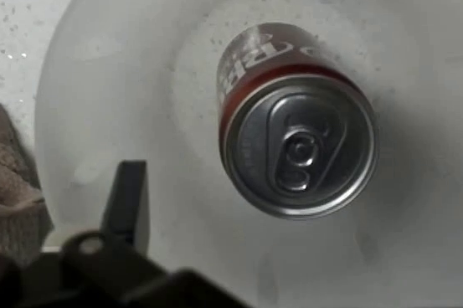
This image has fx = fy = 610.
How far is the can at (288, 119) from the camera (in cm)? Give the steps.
True size ≈ 5.3 cm
Edge pixels: (219, 124), (373, 115)
Apparent size = √((373 − 219)² + (124 − 115)²) = 154 px
Distance from the camera = focal length × true size ÷ apparent size = 610 × 5.3 ÷ 154 = 21.0 cm
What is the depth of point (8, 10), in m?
0.314
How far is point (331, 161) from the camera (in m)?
0.216
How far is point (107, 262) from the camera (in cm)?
11.1
